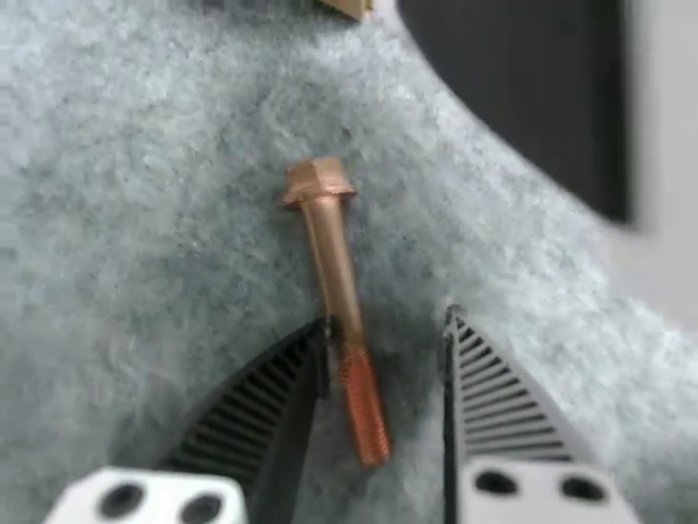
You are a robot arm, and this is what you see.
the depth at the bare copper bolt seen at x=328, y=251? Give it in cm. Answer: about 12.1 cm
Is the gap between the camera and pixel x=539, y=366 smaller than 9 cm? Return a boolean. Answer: false
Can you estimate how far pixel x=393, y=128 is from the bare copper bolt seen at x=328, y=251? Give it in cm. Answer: about 3.7 cm
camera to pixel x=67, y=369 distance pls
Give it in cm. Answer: about 12.5 cm
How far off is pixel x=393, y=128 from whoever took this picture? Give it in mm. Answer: about 129 mm
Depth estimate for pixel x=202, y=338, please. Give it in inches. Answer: about 4.9 in
